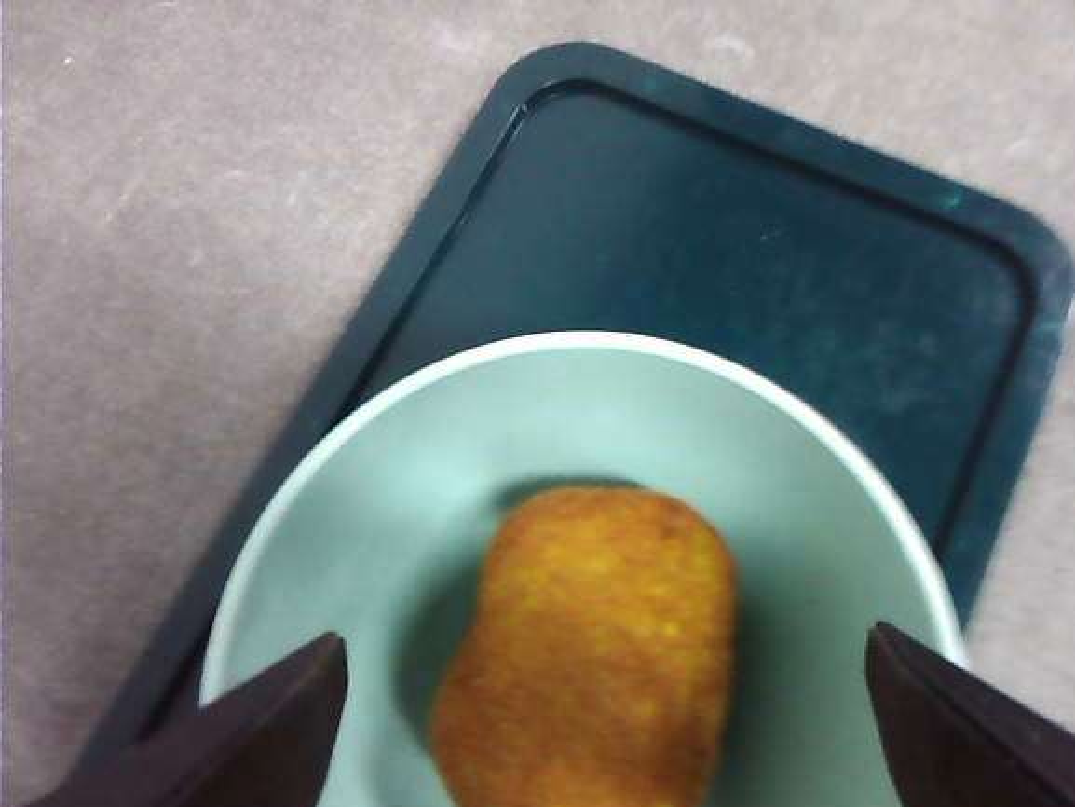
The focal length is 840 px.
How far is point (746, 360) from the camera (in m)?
0.214
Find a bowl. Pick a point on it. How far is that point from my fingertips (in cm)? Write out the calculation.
Where the fingertips would meet: pixel (617, 651), depth ≈ 12.3 cm
Bowl: pixel (375, 541), depth ≈ 17.3 cm
Ahead = object depth - fingertip depth = 17.3 - 12.3 = 5.0 cm
Right of the fingertips ≈ -4.9 cm
Down from the fingertips ≈ -1.1 cm
Distance = sqrt(ahead^2 + right^2 + down^2) = sqrt(5.0^2 + (-4.9)^2 + (-1.1)^2) = 7.1 cm
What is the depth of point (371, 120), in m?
0.242
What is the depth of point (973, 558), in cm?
19.6
